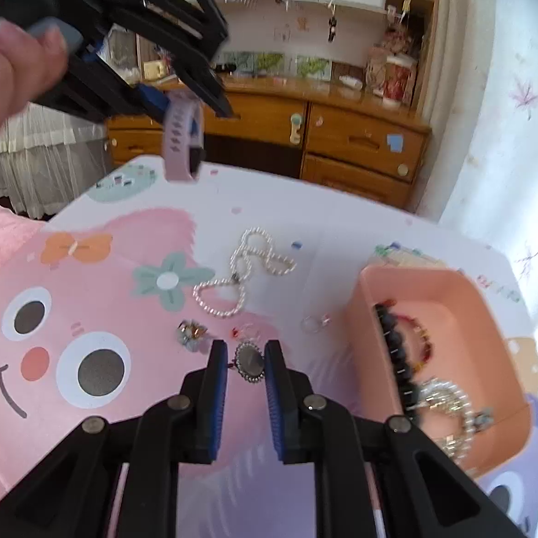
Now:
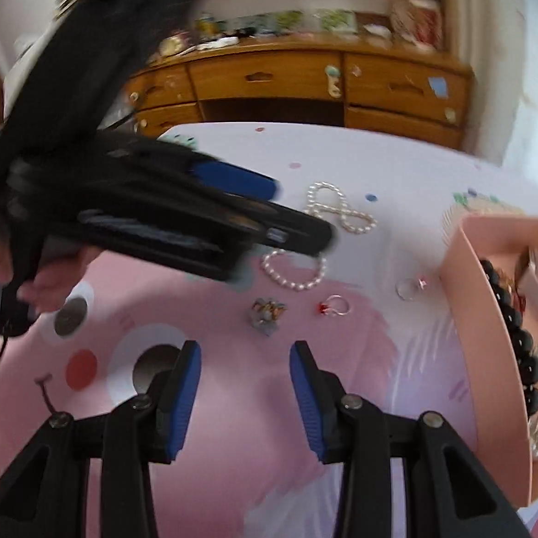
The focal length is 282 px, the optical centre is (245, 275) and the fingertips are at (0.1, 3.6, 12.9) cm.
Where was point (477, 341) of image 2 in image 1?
[367, 369]
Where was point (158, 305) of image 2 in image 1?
[104, 316]
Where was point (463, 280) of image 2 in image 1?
[357, 320]
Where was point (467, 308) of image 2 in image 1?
[360, 343]
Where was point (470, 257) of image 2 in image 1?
[363, 300]
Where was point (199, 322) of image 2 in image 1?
[136, 334]
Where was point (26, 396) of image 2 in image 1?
out of view
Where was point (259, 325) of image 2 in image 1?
[183, 341]
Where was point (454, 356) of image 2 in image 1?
[348, 381]
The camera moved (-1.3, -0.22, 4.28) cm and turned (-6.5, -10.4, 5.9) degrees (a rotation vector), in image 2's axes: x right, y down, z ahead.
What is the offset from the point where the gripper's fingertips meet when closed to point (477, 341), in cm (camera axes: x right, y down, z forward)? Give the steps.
Match in image 1: (367, 369)
Lens distortion: too large to triangulate
Estimated depth ≈ 11.6 cm
Right of the camera ≈ 13.2 cm
Down from the camera ≈ 3.7 cm
From the fingertips = (right, down, depth) − fingertips = (13.2, 3.7, 11.6) − (0.1, 3.6, 12.9) = (13.1, 0.1, -1.3) cm
Would the fingertips close on that exact spot? no
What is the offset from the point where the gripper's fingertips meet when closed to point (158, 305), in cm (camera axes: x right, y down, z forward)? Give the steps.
Match in image 1: (104, 316)
Lens distortion: too large to triangulate
Estimated depth ≈ 19.8 cm
Right of the camera ≈ -6.3 cm
Down from the camera ≈ 2.2 cm
From the fingertips = (right, down, depth) − fingertips = (-6.3, 2.2, 19.8) − (0.1, 3.6, 12.9) = (-6.4, -1.4, 6.9) cm
Would the fingertips close on that exact spot? no
